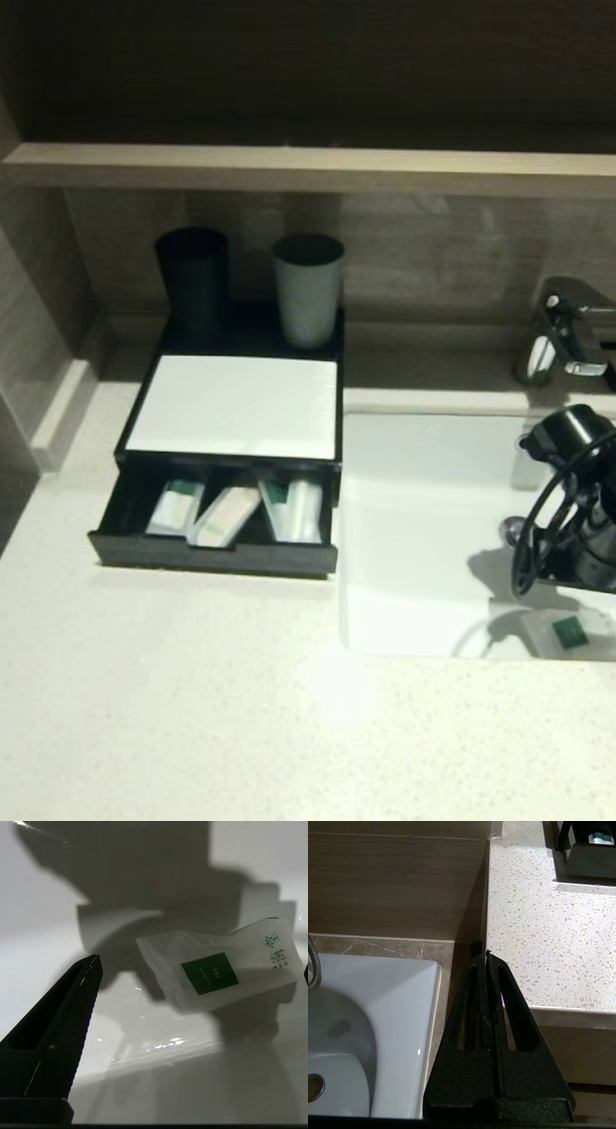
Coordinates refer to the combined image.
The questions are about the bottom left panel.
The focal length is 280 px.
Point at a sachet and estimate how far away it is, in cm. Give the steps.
Position in the image: (220, 968)
Endpoints: (157, 978), (296, 948)
Size in the image = √((296 - 157)² + (978 - 948)²) = 142 px
Actual size ≈ 8.9 cm
Distance = focal length × actual size / size in the image = 280 × 8.9 / 142 = 17.5 cm
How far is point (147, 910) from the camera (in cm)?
17.2
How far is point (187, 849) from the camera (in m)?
0.16
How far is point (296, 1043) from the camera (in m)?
0.21
